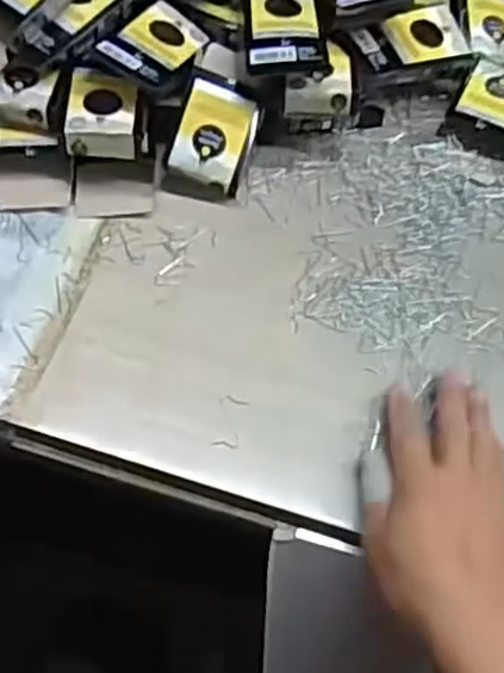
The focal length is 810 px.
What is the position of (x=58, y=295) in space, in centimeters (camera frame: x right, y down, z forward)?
(-12.8, -2.6, 52.8)

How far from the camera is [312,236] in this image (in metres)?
0.57

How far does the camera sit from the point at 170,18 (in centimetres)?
60.0

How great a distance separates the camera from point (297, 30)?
578 millimetres

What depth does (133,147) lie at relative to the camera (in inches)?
21.85

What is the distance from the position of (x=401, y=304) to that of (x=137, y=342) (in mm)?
176

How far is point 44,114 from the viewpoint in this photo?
21.82 inches

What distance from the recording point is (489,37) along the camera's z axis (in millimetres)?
662

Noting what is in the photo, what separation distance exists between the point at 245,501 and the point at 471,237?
252mm

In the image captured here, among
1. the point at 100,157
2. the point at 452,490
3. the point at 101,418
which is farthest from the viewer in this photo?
the point at 100,157

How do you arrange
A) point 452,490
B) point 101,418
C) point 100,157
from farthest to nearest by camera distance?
1. point 100,157
2. point 101,418
3. point 452,490

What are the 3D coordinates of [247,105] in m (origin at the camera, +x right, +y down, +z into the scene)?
(-0.005, -0.156, 0.578)

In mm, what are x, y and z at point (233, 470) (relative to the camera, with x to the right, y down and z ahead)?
(-12, 81, 476)

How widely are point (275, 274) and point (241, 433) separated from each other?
0.396 feet

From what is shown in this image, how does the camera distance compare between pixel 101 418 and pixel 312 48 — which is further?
pixel 312 48

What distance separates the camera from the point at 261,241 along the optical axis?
56.6cm

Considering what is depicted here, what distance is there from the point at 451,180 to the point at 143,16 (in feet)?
0.81

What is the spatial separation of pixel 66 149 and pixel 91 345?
0.14 m

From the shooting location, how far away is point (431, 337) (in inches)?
21.05

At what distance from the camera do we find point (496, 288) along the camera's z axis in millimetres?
561

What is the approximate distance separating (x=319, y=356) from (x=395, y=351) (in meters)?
0.05

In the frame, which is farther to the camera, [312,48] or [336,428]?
[312,48]
